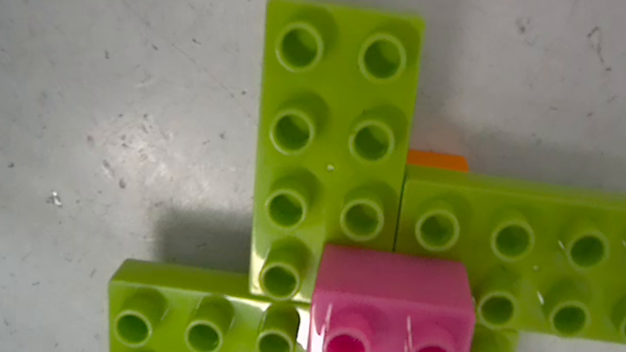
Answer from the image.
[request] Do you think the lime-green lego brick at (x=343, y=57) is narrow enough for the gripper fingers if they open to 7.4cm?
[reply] yes
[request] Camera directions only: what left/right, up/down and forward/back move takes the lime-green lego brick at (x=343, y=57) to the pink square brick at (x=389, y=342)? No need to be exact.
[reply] 1cm right / 5cm down / 0cm back
